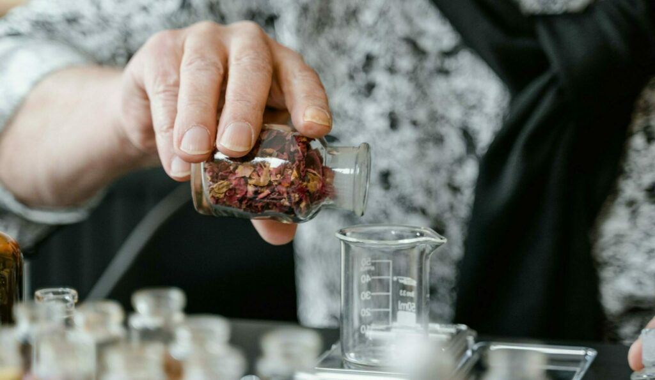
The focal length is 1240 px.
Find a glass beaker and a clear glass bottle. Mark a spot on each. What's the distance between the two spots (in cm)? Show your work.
Glass beaker: at (384, 288), depth ~ 55.7 cm
Clear glass bottle: at (283, 179), depth ~ 53.1 cm
Gap across the image ~ 6.6 cm
Depth gap = 55.7 - 53.1 = 2.6 cm
Distance = sqrt(gap across the image**2 + depth gap**2) = sqrt(6.6**2 + 2.6**2) = 7.1 cm
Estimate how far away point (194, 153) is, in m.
0.534
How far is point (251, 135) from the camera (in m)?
0.535
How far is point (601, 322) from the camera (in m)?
0.715
